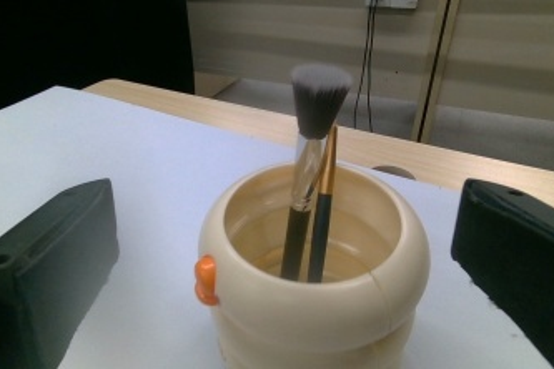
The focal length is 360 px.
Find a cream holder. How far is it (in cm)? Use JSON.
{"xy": [335, 323], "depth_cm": 13.0}
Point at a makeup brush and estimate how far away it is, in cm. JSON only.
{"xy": [320, 80], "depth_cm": 15.2}
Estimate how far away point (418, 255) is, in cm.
14.5
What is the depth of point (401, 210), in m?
0.16
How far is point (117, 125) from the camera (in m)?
0.46
